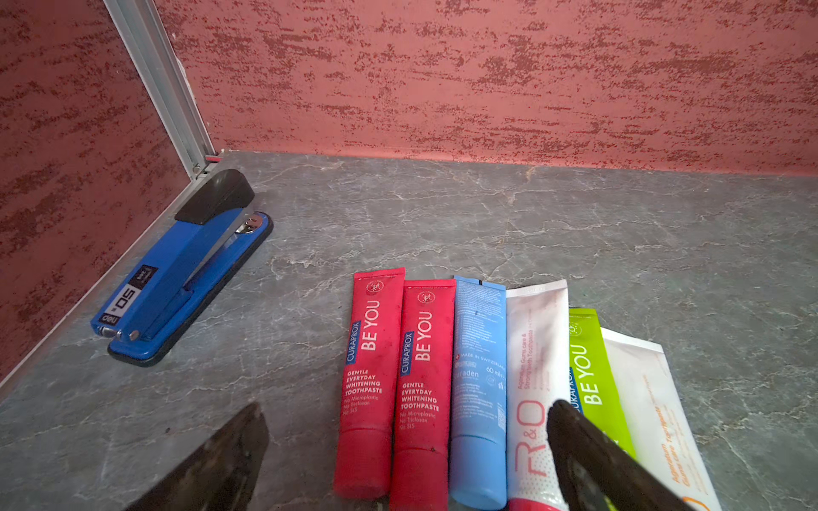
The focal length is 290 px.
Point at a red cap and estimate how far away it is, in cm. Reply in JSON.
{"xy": [364, 446], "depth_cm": 14.4}
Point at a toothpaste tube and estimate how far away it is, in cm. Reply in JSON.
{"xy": [373, 348], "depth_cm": 19.1}
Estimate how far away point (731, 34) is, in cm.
34.3
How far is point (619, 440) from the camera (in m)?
0.158
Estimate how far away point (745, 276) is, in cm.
28.2
